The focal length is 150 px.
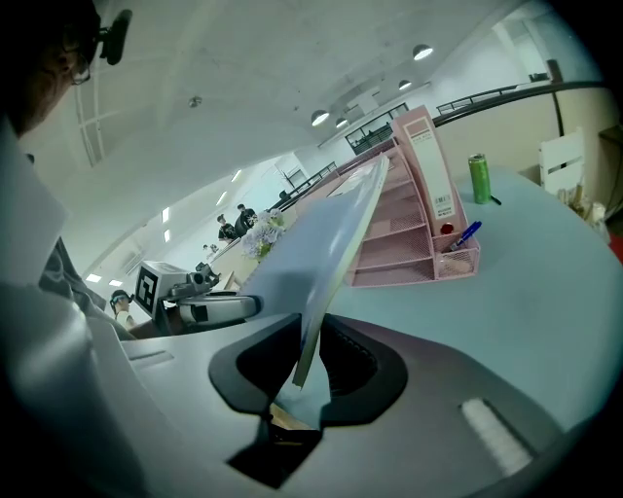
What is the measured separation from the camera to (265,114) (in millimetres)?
2836

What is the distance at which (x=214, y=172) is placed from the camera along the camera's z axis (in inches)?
101.63

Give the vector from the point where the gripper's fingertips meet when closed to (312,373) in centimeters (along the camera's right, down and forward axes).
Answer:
(0.7, 24.9, 16.6)

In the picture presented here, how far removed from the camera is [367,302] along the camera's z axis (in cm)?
34.2

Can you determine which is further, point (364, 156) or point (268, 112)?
point (268, 112)

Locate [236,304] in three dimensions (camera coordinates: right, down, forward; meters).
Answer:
(-0.087, 0.070, 0.149)

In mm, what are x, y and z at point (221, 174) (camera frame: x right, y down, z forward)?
(-1994, -1497, 2738)

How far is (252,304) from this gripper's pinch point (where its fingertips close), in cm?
8.2

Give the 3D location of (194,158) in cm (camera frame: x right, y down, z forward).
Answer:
(-219.4, -157.5, 205.2)

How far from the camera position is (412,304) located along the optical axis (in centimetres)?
26.7

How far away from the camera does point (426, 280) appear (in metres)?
0.282

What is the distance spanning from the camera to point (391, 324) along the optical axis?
263 millimetres

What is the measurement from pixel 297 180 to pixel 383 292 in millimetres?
5466

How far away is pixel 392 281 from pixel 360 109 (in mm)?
7142

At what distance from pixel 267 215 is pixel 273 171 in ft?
18.264

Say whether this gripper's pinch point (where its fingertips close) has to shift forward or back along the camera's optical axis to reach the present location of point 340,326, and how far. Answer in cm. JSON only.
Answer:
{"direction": "back", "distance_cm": 2.4}

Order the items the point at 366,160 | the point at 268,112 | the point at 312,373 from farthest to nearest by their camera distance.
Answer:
the point at 268,112 > the point at 366,160 > the point at 312,373

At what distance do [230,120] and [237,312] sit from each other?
3732 millimetres

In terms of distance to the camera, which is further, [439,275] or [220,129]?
[220,129]

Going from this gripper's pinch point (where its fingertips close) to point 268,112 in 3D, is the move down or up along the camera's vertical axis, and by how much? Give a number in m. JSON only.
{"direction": "up", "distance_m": 3.319}

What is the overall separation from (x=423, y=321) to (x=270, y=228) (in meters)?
0.452

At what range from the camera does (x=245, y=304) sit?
152mm

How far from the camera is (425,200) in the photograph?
0.241m

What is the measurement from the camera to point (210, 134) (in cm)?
210.7

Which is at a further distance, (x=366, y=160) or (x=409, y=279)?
(x=366, y=160)

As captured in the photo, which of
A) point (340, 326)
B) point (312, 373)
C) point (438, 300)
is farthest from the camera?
point (312, 373)

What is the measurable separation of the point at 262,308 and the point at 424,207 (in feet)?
1.104
